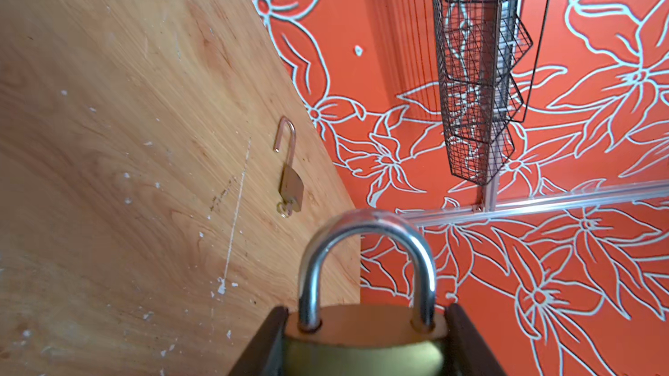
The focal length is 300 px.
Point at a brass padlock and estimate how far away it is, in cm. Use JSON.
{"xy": [363, 356], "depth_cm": 7.5}
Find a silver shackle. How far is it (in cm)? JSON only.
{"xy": [361, 221], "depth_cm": 8.2}
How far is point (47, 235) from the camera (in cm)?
17.5
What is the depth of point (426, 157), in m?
0.78
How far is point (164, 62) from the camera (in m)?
0.28
